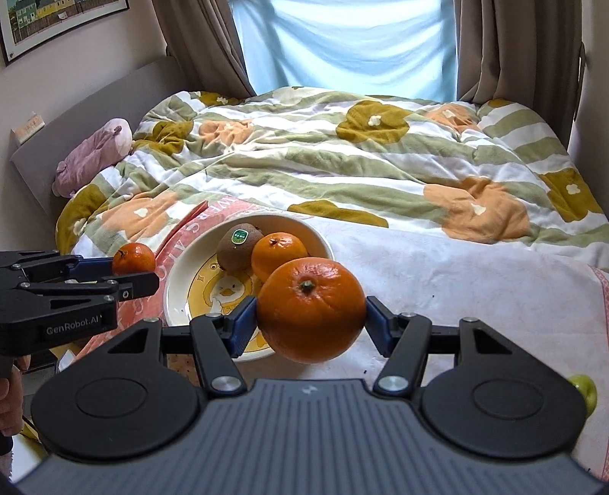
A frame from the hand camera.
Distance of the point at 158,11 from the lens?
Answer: 1.085 m
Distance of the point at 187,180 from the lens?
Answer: 0.909 m
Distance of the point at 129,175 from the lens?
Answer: 0.863 m
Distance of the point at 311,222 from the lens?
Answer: 0.415 m
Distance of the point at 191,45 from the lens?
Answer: 1.236 m
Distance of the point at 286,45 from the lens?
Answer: 1.308 m
